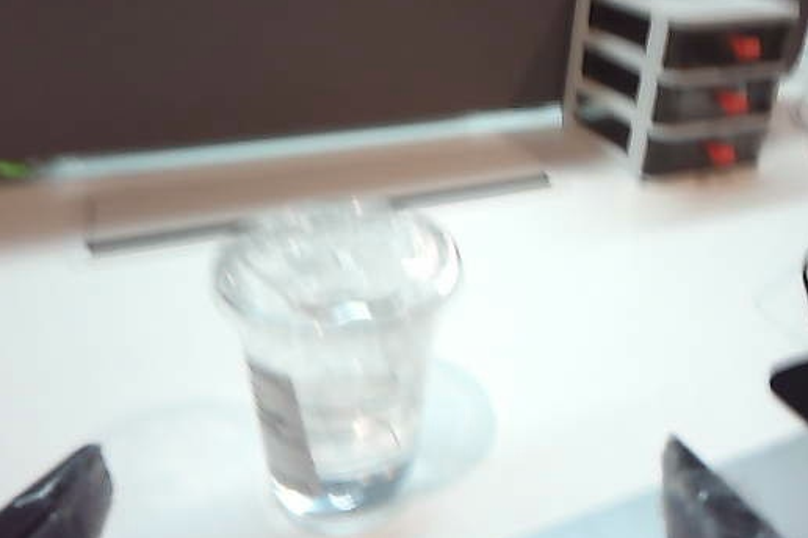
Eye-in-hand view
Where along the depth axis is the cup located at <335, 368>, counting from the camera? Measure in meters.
It's roughly 0.253 m from the lens.
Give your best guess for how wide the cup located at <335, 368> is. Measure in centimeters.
7.3 cm
